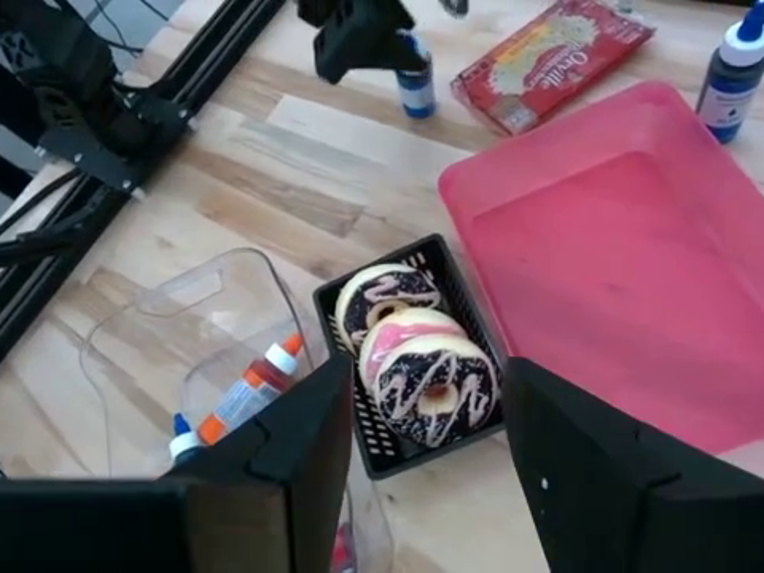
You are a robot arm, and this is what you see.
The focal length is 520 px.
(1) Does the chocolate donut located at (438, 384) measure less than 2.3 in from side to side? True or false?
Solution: false
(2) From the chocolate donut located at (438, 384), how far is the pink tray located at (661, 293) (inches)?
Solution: Roughly 7.3 in.
